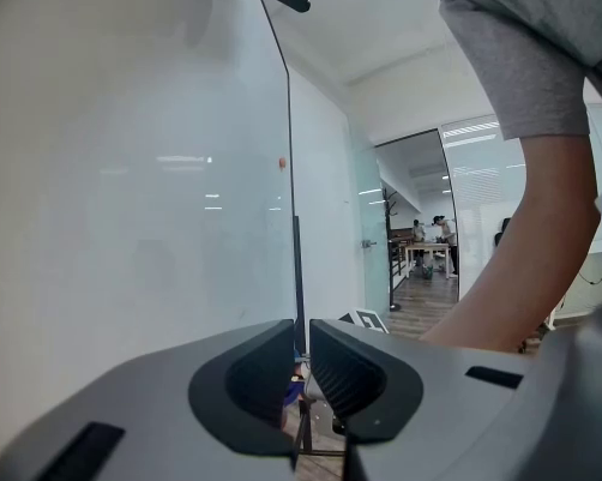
How far apart are the surface at (411,308) and the surface at (362,164) in real space, point to point?
[A] 4.5 metres
[B] 2.2 metres
[C] 1.0 metres
=> [B] 2.2 metres
Between the surface at (381,292) and the surface at (411,308), which is further from where the shot was taken?
[A] the surface at (381,292)
[B] the surface at (411,308)
=> [B] the surface at (411,308)
Guess how far the surface at (445,100) is from the lens.
[A] 1.5 metres
[B] 2.8 metres
=> [A] 1.5 metres
Give an estimate of the distance between the surface at (450,304) and the surface at (402,311).
[A] 1.2 metres
[B] 1.7 metres
[C] 2.5 metres
[D] 0.8 metres
=> [D] 0.8 metres
Between the surface at (402,311) and the surface at (403,332), which is at greater depth?
[A] the surface at (403,332)
[B] the surface at (402,311)
=> [B] the surface at (402,311)
